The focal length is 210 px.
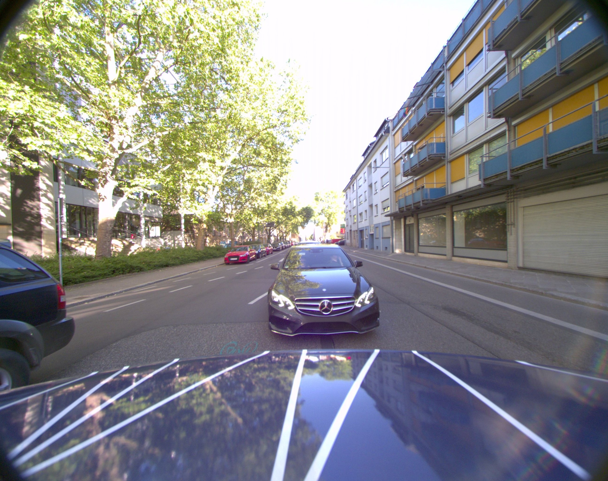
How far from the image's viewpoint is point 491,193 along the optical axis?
32.6ft

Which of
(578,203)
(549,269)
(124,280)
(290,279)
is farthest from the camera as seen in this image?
(124,280)

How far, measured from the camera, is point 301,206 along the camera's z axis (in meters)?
54.5

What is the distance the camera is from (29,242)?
12.9 metres

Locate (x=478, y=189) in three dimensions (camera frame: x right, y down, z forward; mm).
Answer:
(7742, -2375, 9527)

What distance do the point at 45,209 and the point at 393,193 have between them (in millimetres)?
26582

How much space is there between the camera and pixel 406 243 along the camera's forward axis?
62.0ft

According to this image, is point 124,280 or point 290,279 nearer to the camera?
point 290,279

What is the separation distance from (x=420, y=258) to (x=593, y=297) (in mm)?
10419

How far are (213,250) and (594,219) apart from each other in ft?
78.6

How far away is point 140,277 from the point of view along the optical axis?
1073 centimetres

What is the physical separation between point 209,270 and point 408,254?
1588 centimetres

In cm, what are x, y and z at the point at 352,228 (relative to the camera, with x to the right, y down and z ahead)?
(915, -272, 4101)

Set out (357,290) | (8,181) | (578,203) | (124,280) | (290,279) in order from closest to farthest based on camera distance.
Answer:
(357,290) → (290,279) → (578,203) → (124,280) → (8,181)

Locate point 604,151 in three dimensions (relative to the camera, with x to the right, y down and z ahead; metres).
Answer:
(7.33, -2.22, 5.23)

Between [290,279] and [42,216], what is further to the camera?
[42,216]

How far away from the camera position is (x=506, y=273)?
8.90 metres

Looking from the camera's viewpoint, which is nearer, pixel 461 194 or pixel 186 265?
pixel 461 194

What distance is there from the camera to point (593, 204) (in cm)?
652

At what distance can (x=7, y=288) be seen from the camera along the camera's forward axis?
2.14m

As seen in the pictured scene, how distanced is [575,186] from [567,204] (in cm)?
59

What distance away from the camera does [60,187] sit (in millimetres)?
18667

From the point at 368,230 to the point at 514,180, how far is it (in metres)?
23.0
